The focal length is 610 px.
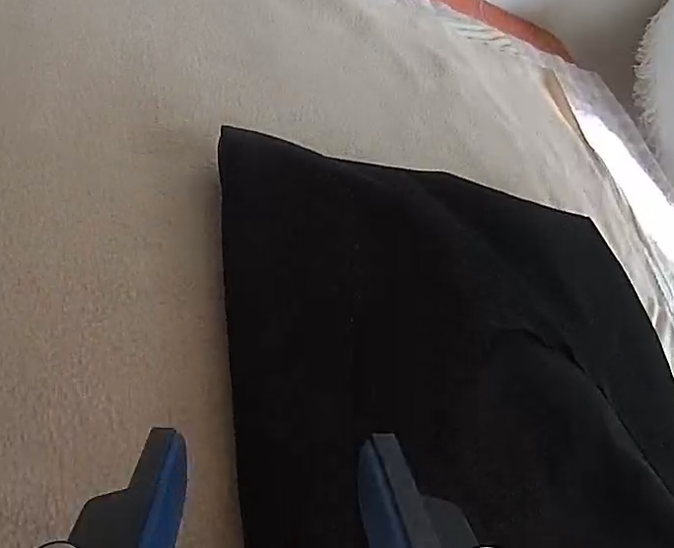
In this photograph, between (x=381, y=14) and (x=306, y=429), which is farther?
(x=381, y=14)

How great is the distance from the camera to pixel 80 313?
175mm

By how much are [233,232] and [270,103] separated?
95mm

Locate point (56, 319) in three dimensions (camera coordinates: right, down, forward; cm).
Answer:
(-8.5, 1.4, 17.0)

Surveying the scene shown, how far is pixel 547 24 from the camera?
0.66m

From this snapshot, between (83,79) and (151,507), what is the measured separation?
201 mm

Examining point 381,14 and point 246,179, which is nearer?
point 246,179

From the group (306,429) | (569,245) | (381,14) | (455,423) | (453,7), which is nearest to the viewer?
(306,429)

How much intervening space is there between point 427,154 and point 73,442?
24.0 centimetres

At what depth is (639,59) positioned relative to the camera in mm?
627

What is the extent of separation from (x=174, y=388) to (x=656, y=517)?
22.6cm

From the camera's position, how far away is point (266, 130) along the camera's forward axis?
0.27 meters

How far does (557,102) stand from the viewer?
488 millimetres

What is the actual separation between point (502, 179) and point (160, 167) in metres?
0.21

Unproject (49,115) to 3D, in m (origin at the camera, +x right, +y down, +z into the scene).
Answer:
(-0.111, -0.063, 0.212)

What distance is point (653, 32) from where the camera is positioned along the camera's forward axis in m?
0.61

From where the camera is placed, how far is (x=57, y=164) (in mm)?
202

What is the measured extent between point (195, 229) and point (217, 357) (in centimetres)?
5.2

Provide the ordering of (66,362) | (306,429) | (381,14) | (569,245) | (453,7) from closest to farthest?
(66,362), (306,429), (569,245), (381,14), (453,7)

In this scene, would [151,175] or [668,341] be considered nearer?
[151,175]

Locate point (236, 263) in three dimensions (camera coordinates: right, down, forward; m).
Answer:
(-0.035, -0.004, 0.208)

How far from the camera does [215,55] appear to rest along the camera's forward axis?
0.28 m

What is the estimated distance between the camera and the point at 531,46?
1.849ft
